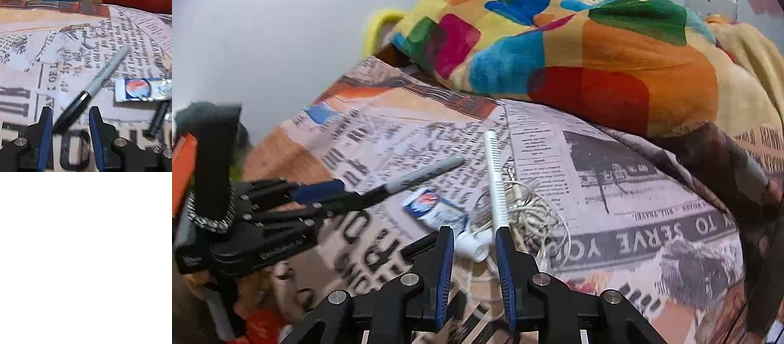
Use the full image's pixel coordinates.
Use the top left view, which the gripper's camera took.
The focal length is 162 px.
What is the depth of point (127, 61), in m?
0.18
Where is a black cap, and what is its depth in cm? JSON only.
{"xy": [74, 110], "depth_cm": 15.0}
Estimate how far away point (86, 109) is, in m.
0.15
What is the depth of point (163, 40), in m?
0.20
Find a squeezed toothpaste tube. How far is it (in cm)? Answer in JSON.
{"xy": [149, 89], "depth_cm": 14.8}
